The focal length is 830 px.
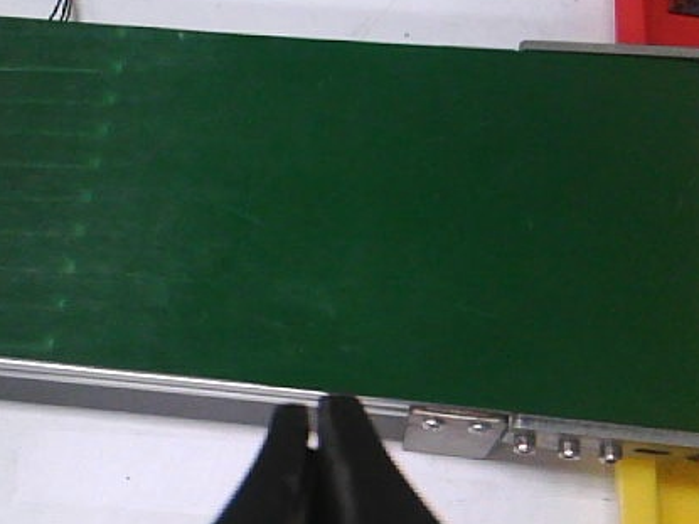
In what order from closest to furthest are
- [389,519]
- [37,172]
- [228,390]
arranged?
[389,519] → [228,390] → [37,172]

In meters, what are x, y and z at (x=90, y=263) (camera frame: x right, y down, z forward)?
(-0.097, 0.001, 0.307)

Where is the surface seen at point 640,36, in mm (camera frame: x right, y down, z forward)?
(134, -104, 388)

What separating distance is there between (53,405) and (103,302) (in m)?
0.080

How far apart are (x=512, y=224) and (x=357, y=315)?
6.8cm

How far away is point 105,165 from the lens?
0.323 m

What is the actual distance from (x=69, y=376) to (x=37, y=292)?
34mm

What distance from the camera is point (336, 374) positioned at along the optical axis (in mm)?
290

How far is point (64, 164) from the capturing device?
324 mm

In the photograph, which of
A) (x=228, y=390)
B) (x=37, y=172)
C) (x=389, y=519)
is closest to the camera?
(x=389, y=519)

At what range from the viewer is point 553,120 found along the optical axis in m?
0.328

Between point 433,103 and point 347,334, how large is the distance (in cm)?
10.2

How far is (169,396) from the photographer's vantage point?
305 millimetres

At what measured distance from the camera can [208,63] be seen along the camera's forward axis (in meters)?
0.340

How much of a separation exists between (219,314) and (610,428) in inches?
5.48

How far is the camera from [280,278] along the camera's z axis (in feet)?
0.999

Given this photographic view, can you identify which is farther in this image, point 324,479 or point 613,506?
point 613,506

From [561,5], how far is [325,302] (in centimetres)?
23.3

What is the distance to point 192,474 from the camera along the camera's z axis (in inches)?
13.57

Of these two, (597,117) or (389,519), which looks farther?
(597,117)

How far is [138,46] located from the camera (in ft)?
1.125

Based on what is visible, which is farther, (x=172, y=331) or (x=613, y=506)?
(x=613, y=506)

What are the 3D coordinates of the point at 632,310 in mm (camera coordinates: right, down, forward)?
(99, 17, 299)
